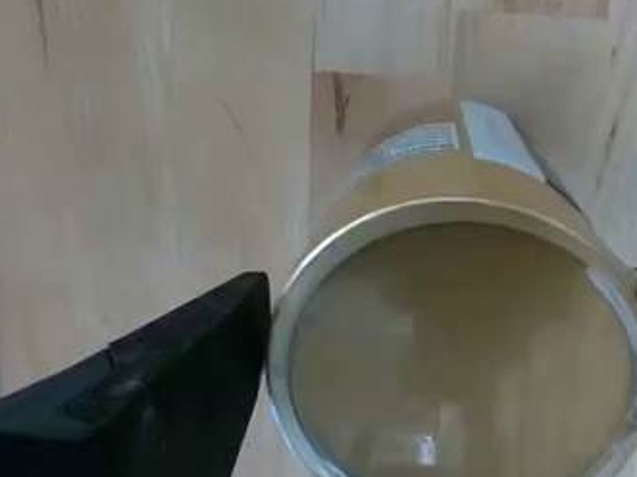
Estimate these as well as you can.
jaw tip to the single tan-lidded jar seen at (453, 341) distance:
1.5 cm.
